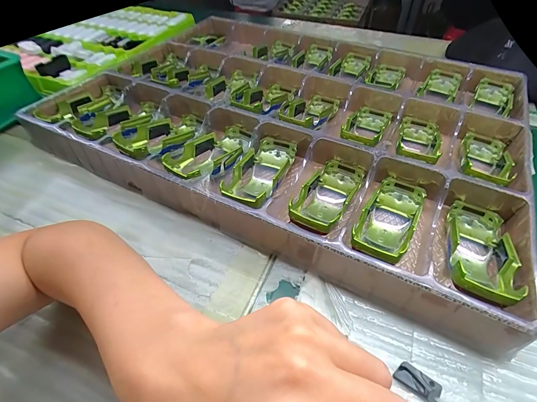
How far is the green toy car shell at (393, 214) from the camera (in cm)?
29.9
